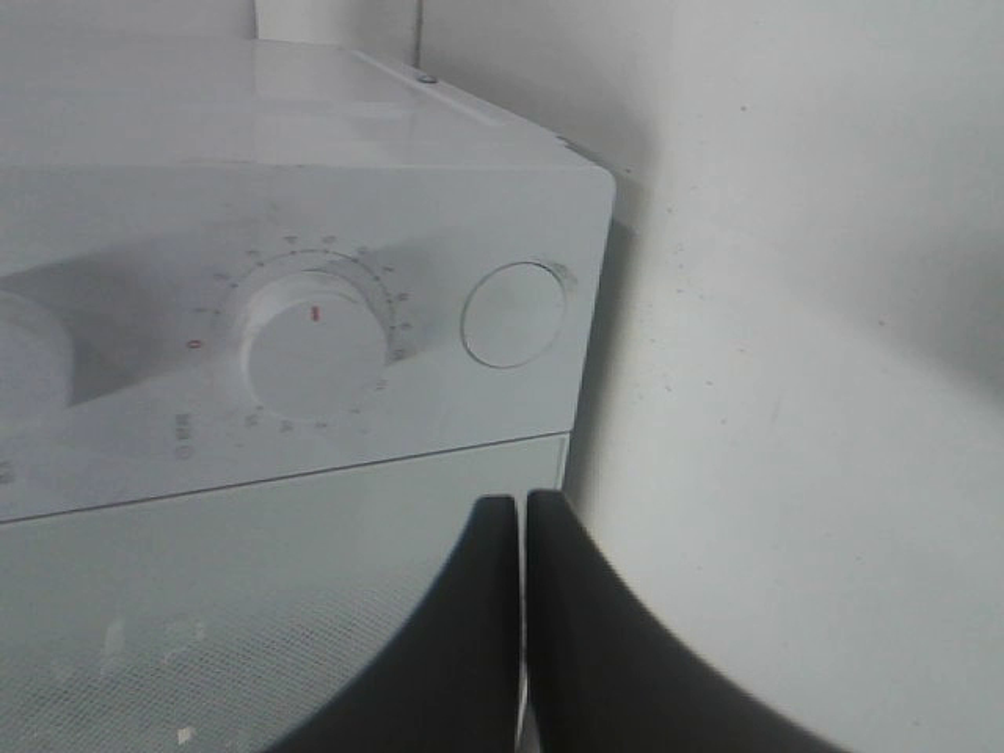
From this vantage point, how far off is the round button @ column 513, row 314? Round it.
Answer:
That's 24 centimeters.
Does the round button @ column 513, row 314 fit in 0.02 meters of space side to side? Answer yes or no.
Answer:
No
